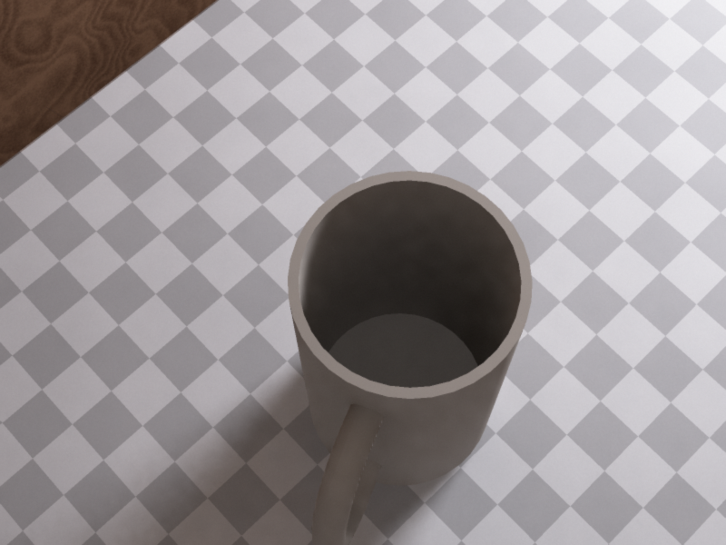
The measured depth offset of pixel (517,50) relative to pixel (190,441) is 0.06 m.
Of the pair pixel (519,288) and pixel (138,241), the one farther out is pixel (138,241).
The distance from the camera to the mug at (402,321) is 0.42 m.
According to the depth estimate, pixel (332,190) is 0.44 m from the camera.
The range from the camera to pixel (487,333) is 0.38 m.
